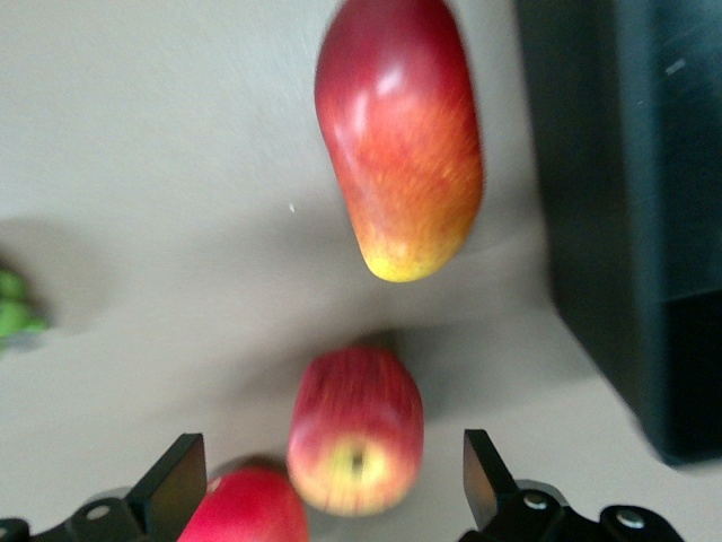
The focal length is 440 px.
(1) Estimate the true distance between pixel (x=152, y=315) and pixel (x=93, y=59). (in inches) Leave out the unit.
Solution: 5.0
(2) Estimate the true distance between pixel (x=225, y=525) and pixel (x=25, y=426). (in inches) Leave out the unit.
Solution: 5.6
(3) Estimate the true distance between pixel (x=410, y=459) and pixel (x=552, y=122). (in inches) Leave out the unit.
Solution: 6.0
(4) Can you see whether pixel (x=93, y=59) or pixel (x=696, y=303) is farther from the camera?
Solution: pixel (x=696, y=303)
(5) How far from the camera would you say pixel (x=552, y=122) is in inches? Leave out the unit.
Solution: 7.0
(6) Depth of pixel (x=25, y=426) from the viewer in inches? Leave out the unit.
Solution: 10.2
(7) What's the z-distance of pixel (x=152, y=315) from the camera in inches? Leave out the unit.
Solution: 9.3
